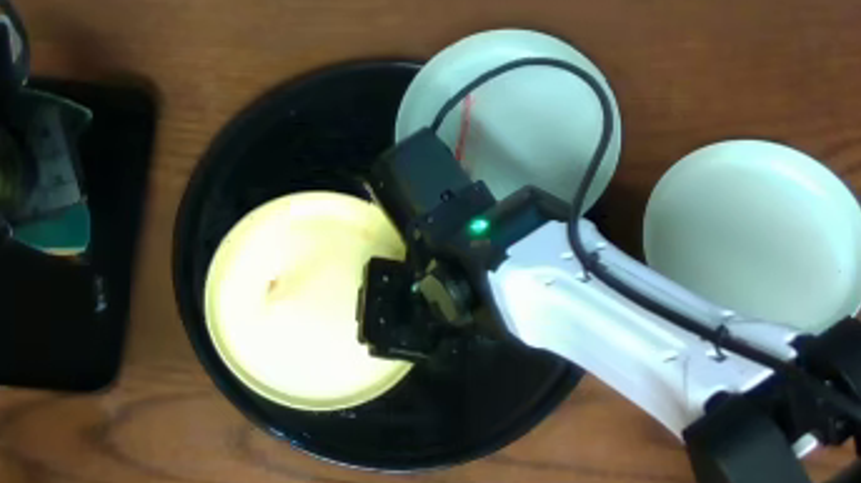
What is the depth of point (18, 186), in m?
0.684
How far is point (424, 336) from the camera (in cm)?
79.1
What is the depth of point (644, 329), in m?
0.535
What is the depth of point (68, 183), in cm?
70.7
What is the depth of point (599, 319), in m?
0.556
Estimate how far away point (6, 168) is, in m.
0.658
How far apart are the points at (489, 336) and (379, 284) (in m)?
0.090
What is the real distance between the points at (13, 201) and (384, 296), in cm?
27.3
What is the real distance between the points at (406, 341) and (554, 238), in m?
0.211
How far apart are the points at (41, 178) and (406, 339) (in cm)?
27.9
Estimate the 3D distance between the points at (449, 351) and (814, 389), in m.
0.343
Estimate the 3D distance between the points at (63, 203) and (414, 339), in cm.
26.2
